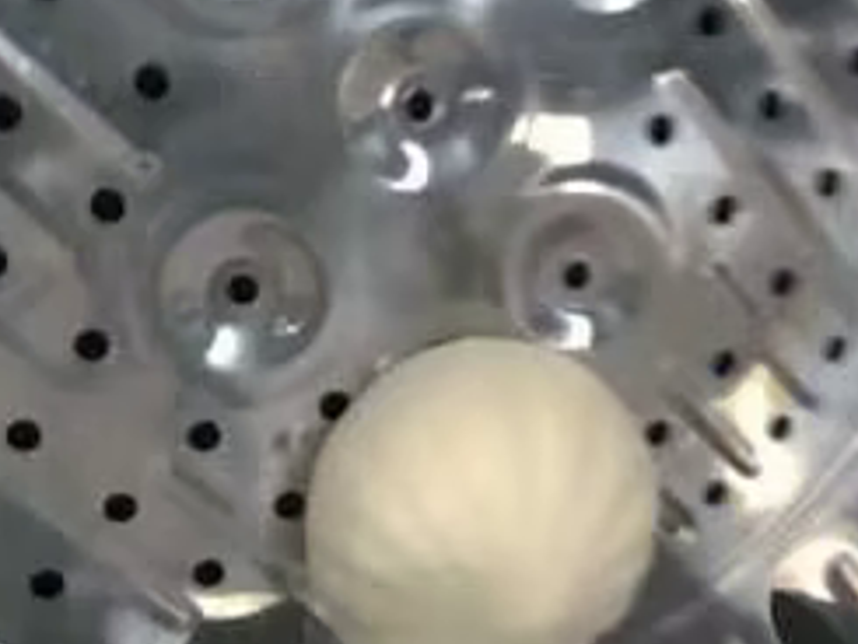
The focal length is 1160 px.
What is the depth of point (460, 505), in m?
0.221
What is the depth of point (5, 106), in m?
0.213
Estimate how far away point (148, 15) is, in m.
0.213
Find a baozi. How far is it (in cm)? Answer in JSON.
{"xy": [485, 530], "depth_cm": 22.1}
